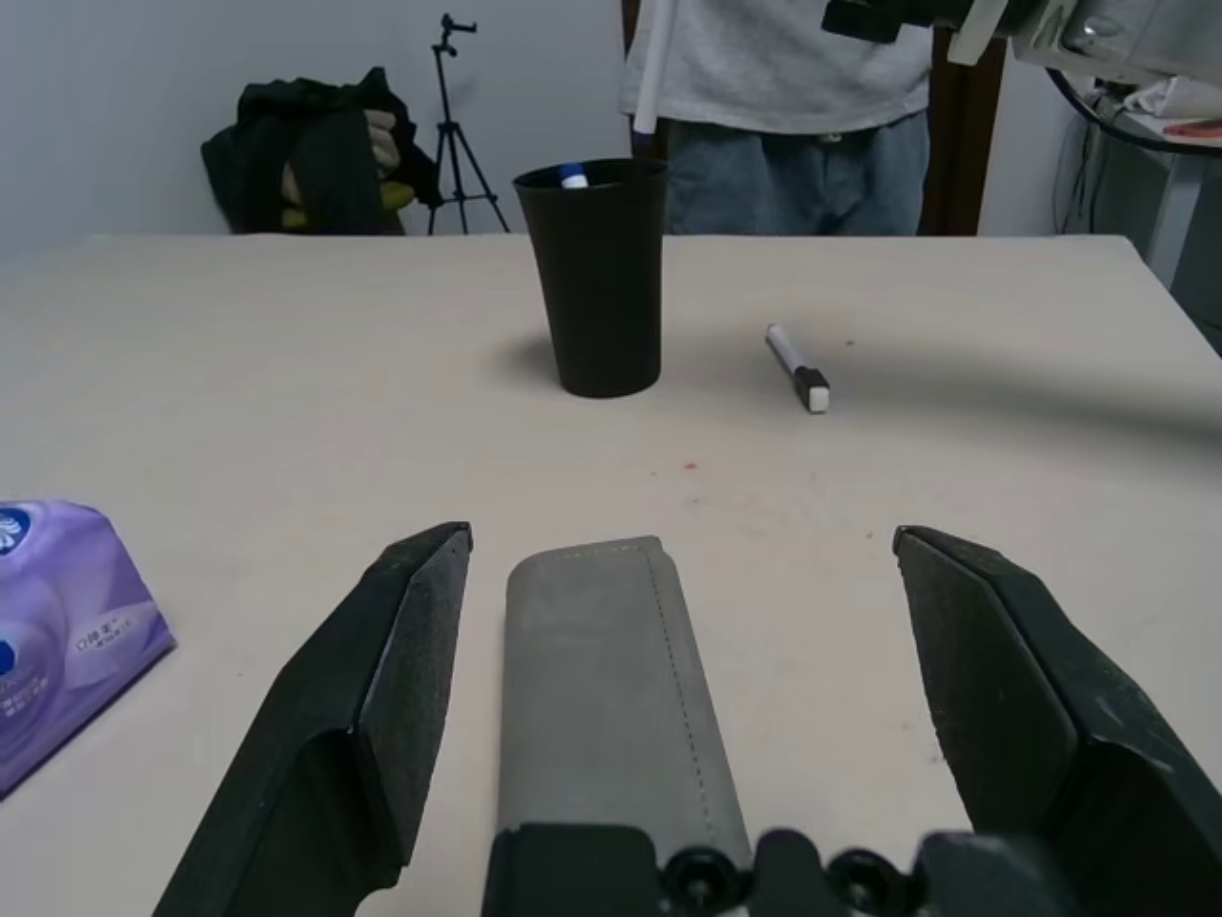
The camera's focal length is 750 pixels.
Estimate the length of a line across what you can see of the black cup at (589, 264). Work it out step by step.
Actual size ≈ 13.1 cm
Opposite edges: (589, 163), (589, 396)
Apparent size = 396 − 163 = 233 px
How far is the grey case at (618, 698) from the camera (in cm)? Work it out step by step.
Actual size ≈ 5.7 cm
Opposite edges: (503, 694), (711, 702)
Apparent size = √((711 − 503)² + (702 − 694)²) = 208 px
Depth = focal length × actual size / apparent size = 750 × 5.7 / 208 = 20.6 cm
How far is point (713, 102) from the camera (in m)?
0.778
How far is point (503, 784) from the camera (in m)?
0.184
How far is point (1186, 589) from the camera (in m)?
0.249
